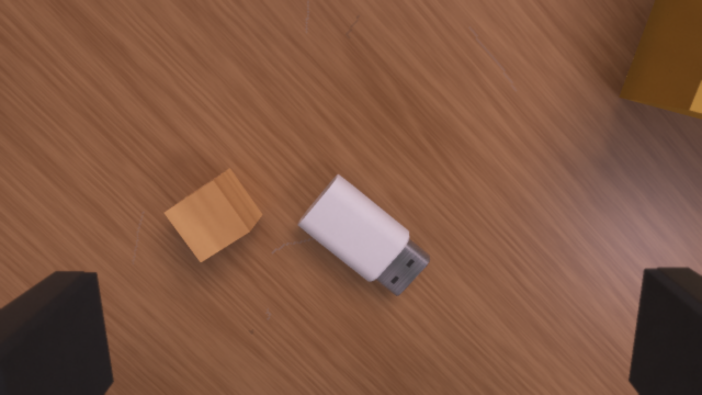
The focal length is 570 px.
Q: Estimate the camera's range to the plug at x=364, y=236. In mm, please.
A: 158 mm
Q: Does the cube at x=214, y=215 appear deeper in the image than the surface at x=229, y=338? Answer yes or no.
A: no
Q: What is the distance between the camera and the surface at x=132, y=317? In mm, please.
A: 181 mm
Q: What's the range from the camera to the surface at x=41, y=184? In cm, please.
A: 17.2 cm
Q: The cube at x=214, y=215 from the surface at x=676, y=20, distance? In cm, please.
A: 12.6 cm
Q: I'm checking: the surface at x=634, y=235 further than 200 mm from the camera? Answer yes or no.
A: no
